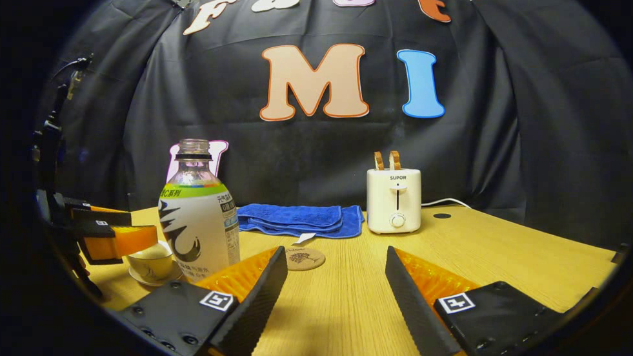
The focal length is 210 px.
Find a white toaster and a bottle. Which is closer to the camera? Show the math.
White toaster: pixel (395, 185), depth ~ 44.7 cm
Bottle: pixel (197, 208), depth ~ 11.6 cm
Compare the depths: 11.6 < 44.7
Closer: bottle
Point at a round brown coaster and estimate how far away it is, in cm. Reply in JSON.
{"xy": [306, 258], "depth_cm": 34.6}
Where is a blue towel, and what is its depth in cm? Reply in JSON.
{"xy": [351, 216], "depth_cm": 59.2}
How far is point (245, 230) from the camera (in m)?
0.454
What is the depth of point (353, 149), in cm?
69.9
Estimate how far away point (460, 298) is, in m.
0.064
